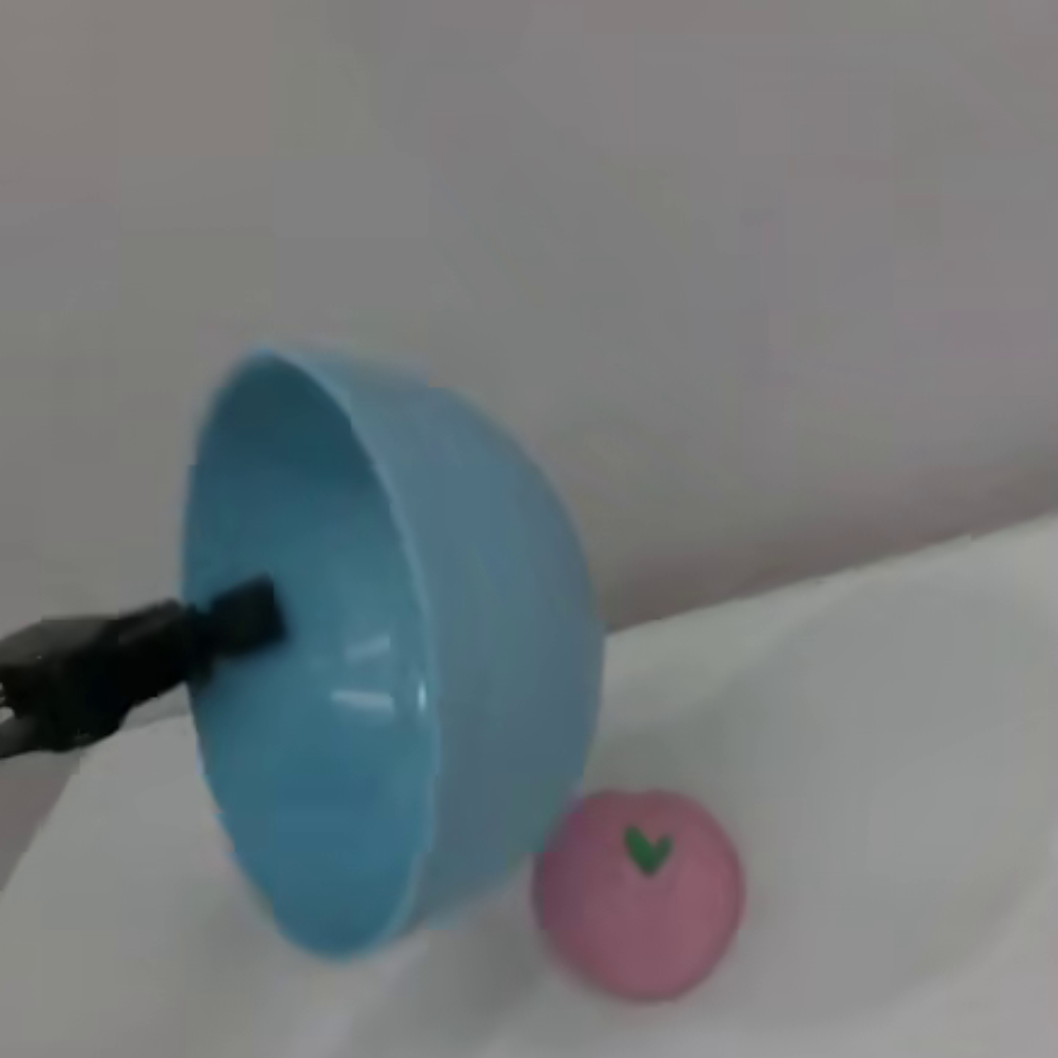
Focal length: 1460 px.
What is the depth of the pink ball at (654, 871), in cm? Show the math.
Real size ≈ 6.2 cm
Endpoints: (583, 977), (699, 804)
Size in pixels = √((699 - 583)² + (977 - 804)²) = 208 px
Depth = focal length × real size / size in pixels = 1460 × 6.2 / 208 = 43.5 cm
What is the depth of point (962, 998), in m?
0.379
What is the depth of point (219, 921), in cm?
67.4
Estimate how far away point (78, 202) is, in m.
0.545
